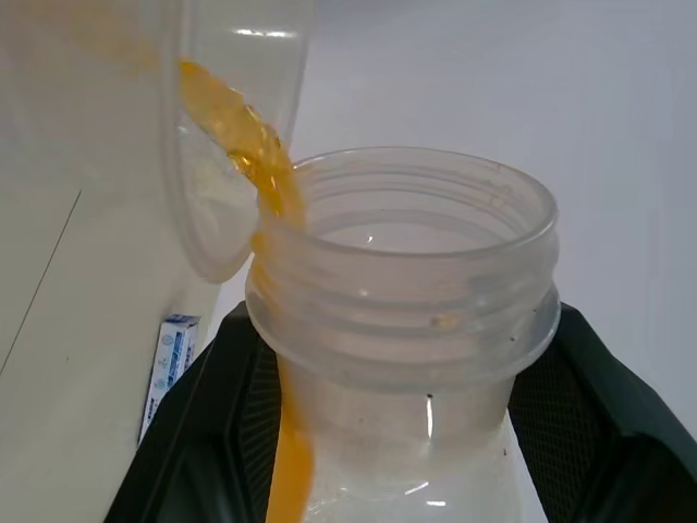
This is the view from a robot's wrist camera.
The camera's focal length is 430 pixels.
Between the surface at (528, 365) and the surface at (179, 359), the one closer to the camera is the surface at (528, 365).
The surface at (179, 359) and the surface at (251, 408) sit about 480 millimeters from each other.
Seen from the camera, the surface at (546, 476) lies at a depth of 73 millimeters.
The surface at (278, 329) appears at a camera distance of 72 millimeters.
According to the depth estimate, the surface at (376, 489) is 89 millimeters from the camera.
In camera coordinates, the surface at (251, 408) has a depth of 64 millimeters.
